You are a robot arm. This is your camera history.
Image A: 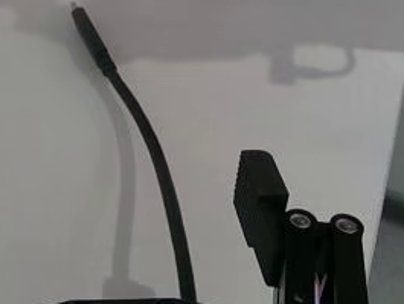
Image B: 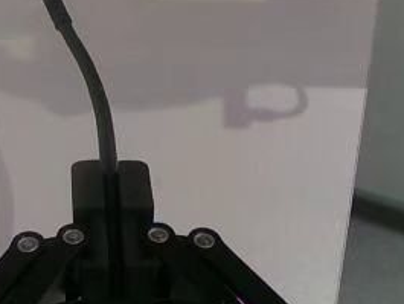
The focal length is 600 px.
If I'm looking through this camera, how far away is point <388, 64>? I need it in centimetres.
94.7 cm

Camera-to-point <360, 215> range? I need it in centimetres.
123.9 cm

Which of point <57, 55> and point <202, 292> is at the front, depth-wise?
point <202, 292>

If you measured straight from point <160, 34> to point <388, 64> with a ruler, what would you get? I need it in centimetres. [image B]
70.7 cm

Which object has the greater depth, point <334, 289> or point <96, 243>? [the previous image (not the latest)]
point <96, 243>

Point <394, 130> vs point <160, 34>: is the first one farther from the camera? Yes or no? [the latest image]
yes

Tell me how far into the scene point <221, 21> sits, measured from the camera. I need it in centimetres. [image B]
31.8 cm

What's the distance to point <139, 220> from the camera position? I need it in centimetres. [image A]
22.7 cm

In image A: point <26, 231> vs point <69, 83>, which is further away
point <69, 83>

